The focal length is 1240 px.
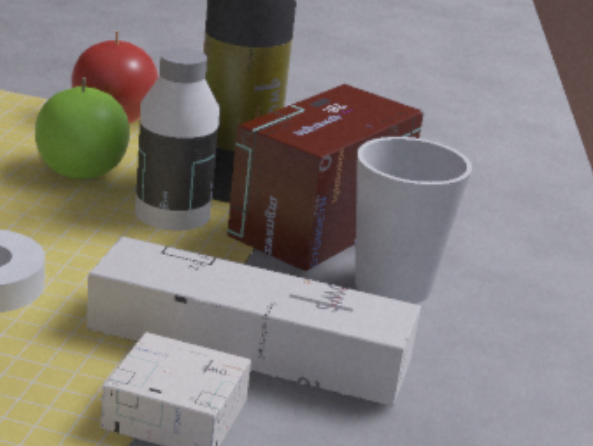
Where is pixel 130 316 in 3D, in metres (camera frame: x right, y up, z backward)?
(-0.094, -0.053, -0.693)

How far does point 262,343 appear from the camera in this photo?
677 millimetres

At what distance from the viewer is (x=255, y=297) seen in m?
0.69

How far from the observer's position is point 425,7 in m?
1.36

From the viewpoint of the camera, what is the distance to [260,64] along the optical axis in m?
0.83

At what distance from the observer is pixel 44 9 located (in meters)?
1.23

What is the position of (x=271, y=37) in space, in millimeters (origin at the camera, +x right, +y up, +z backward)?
(-17, 122, -825)

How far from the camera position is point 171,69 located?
790 mm

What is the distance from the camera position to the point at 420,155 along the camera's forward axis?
790mm

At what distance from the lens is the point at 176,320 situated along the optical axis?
686 mm

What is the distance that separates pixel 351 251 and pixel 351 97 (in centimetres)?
10.8
